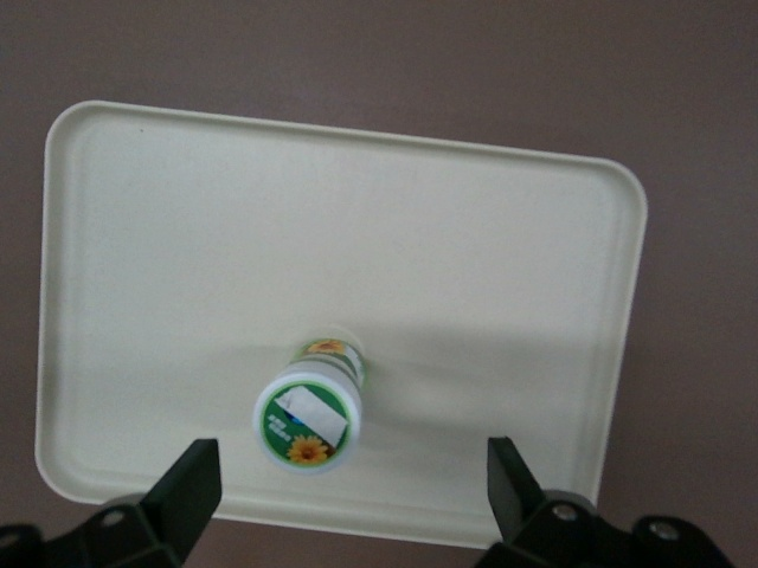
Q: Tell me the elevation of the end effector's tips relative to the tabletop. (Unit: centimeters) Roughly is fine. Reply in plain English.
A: I'd estimate 15 centimeters.
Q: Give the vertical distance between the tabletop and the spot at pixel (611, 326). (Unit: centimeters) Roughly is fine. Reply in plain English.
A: Its height is 0 centimeters.
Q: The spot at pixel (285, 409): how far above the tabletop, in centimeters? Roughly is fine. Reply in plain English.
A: It's 10 centimeters up.
